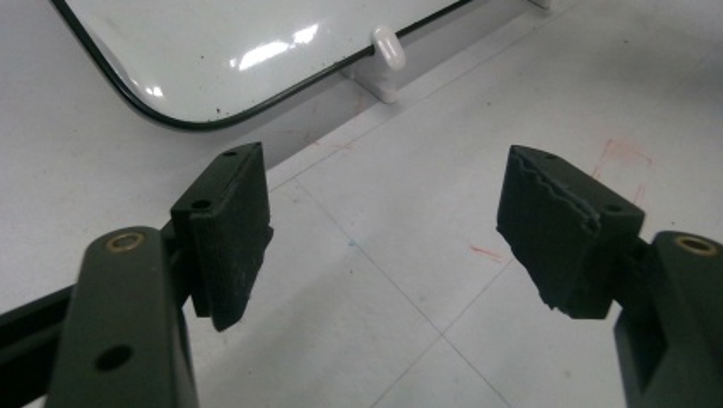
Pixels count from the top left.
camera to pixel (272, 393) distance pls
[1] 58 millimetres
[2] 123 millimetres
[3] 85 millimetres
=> 2
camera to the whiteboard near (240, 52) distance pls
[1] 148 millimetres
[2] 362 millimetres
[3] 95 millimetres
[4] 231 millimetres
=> 1
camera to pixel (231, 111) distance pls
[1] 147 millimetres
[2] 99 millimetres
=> 1
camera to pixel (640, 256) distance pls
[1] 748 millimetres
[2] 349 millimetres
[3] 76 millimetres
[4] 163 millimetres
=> 3
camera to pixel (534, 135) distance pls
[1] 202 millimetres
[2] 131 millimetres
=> 1
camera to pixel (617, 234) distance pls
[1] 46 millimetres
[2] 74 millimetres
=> 2
